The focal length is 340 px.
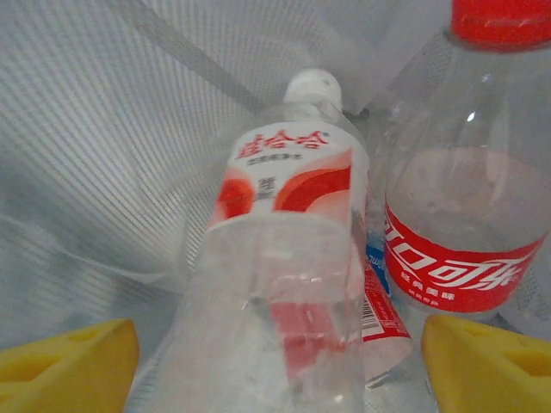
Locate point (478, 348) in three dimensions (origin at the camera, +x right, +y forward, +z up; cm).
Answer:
(4.3, 7.1, -3.0)

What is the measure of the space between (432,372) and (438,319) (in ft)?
0.05

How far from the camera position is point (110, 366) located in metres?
0.08

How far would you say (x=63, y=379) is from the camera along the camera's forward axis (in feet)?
0.21

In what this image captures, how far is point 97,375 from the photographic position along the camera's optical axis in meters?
0.07

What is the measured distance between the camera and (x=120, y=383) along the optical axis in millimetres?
86

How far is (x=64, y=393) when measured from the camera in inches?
2.52

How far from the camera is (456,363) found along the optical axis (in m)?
0.08

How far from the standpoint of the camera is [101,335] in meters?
0.08

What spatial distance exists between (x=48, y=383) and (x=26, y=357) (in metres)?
0.02

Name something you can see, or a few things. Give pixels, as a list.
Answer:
- red label (317,189)
- red-capped cola bottle (465,215)

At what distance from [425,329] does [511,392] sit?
0.03 m

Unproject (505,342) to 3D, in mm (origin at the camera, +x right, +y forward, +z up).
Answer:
(50, 73, -30)

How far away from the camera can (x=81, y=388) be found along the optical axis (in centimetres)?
6.9
